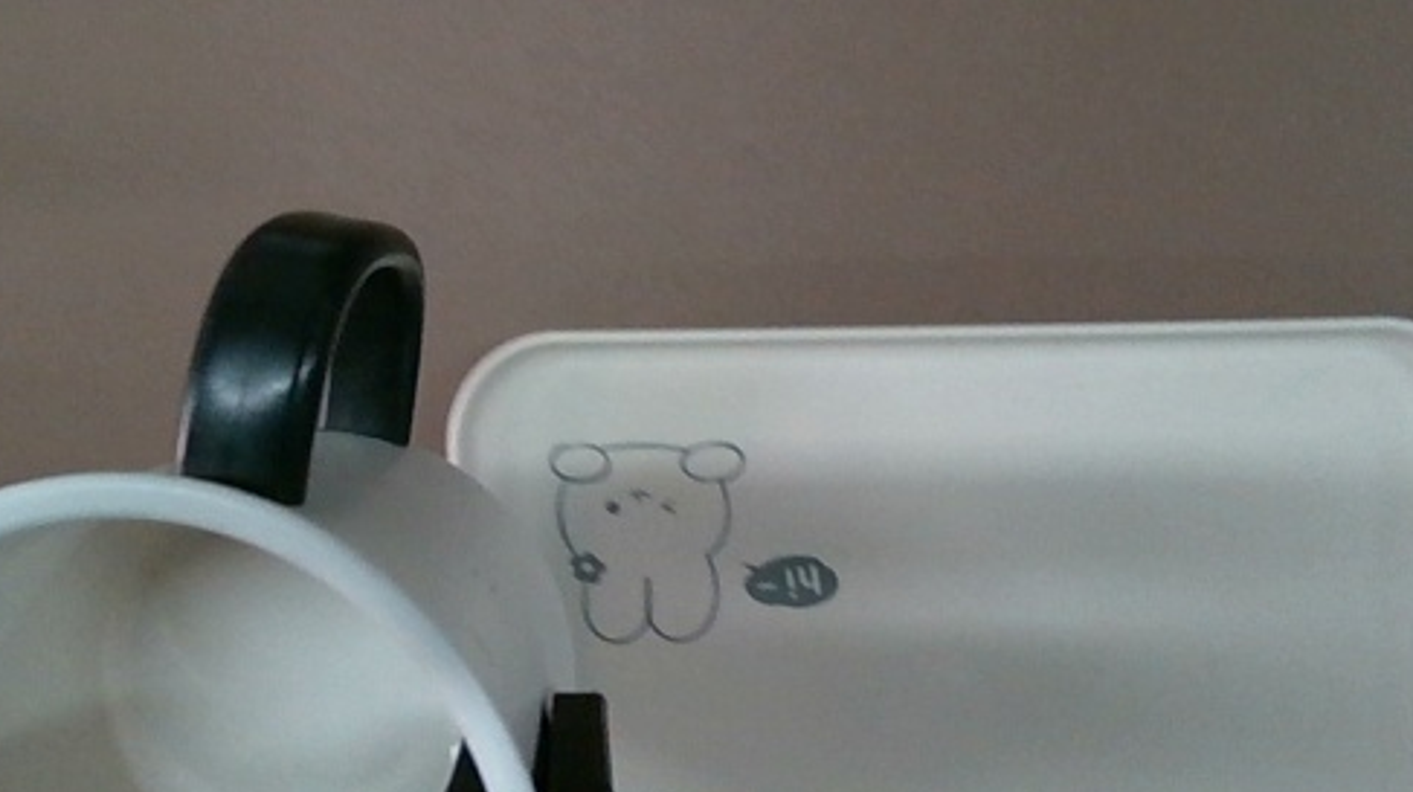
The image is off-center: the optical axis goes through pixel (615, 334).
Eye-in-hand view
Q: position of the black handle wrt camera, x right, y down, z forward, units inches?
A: (-1.5, 0.1, 5.3)
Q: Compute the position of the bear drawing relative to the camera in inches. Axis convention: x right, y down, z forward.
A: (0.4, 2.5, 13.8)
